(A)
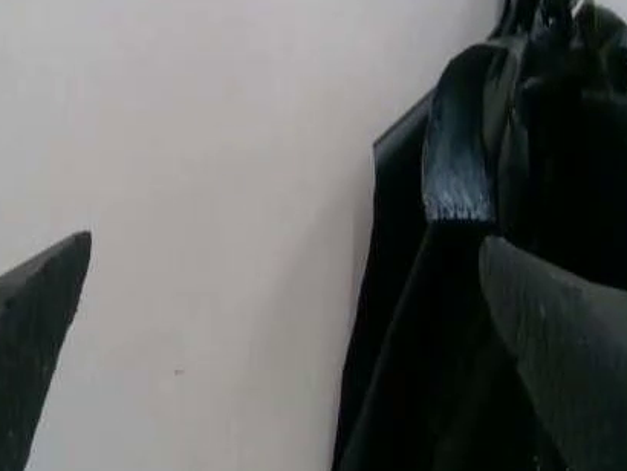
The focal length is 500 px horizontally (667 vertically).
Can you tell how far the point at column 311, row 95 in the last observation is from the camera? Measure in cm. 47.3
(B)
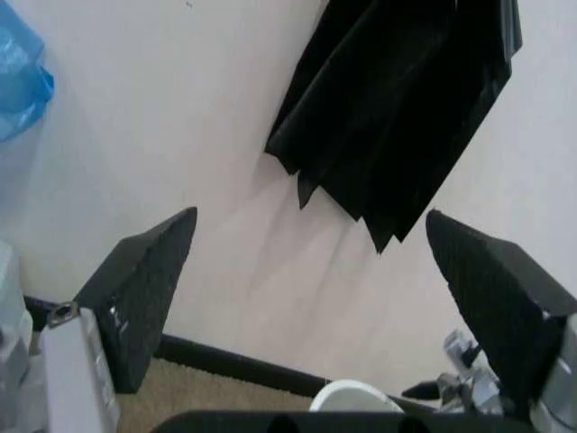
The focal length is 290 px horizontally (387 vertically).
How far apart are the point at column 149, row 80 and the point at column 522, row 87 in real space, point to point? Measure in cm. 62.9
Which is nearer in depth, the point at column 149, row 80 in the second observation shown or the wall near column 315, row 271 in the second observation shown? point at column 149, row 80 in the second observation shown
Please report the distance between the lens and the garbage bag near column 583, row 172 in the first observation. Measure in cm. 43.0
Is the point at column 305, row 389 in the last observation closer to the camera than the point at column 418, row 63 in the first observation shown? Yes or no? no
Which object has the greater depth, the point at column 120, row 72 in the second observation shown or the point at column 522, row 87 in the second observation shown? point at column 522, row 87 in the second observation shown
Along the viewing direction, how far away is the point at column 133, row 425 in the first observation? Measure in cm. 47.7
